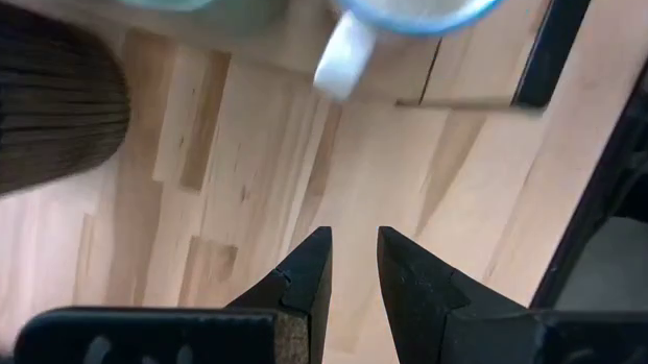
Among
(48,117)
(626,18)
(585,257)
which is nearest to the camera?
(48,117)

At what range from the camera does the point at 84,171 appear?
28.2cm

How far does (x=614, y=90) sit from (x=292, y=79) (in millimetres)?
258

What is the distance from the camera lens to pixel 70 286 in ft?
1.06

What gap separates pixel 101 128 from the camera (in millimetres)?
255

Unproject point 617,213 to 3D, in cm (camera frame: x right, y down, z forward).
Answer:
(25.2, 2.7, 28.5)

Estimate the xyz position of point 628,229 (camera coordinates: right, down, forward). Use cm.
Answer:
(26.6, 4.2, 28.8)

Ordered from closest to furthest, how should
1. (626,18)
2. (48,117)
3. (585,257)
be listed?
(48,117), (626,18), (585,257)

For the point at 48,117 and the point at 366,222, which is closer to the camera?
the point at 48,117

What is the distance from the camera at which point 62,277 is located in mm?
321

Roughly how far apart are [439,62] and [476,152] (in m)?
0.08

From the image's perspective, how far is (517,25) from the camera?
0.26 m

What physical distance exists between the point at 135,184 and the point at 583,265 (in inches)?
16.01

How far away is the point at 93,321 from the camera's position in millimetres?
34

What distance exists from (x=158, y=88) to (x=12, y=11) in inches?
3.78

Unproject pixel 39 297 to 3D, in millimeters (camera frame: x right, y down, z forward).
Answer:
(-276, 112, 326)

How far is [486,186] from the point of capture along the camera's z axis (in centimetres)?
28.6

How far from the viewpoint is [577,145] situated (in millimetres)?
276

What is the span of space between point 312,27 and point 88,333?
22.3 centimetres

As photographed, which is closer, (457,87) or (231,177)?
(457,87)

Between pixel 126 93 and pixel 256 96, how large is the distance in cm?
10.7

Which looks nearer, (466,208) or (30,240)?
(466,208)

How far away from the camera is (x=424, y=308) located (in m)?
0.07
